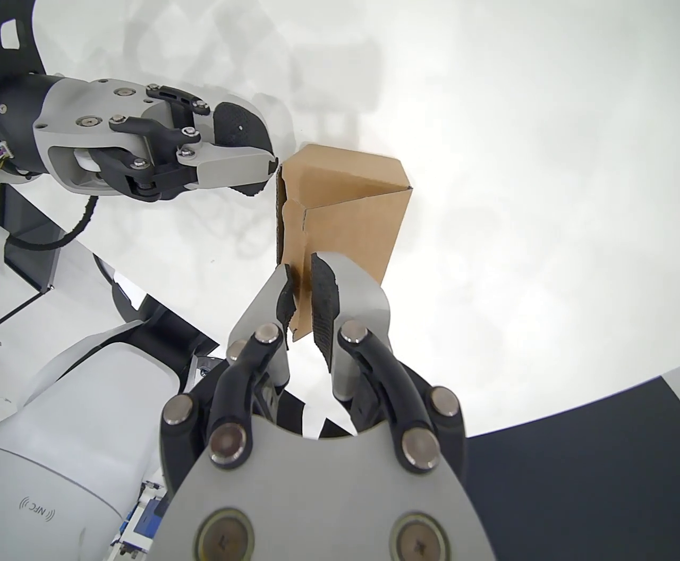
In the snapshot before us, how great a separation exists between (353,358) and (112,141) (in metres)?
0.15

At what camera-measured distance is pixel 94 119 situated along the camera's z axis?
0.12 metres

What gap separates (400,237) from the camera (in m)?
0.26

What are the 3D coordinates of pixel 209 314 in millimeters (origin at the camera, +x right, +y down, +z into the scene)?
(-174, 60, 363)

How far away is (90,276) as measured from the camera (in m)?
1.33

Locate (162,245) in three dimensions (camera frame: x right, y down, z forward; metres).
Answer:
(-0.204, -0.033, 0.307)

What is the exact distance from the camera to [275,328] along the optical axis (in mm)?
88

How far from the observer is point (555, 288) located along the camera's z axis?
0.25 metres

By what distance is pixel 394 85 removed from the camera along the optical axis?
0.19m

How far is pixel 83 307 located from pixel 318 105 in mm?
1969

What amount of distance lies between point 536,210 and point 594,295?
0.410ft

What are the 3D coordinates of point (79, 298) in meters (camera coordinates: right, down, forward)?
(-1.475, 0.155, 1.436)

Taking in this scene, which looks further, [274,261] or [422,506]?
[274,261]

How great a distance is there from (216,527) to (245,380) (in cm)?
3.3

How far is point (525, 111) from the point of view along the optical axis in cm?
18.0

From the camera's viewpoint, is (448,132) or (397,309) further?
(397,309)

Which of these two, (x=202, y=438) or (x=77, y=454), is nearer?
(x=202, y=438)

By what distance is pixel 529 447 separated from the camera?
39.7 centimetres

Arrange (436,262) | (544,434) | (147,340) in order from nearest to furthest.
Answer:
1. (436,262)
2. (544,434)
3. (147,340)

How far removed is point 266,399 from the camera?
0.08m

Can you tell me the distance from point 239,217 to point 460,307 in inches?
10.45

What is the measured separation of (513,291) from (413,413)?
0.27m

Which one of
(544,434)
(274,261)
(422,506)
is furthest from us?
(544,434)
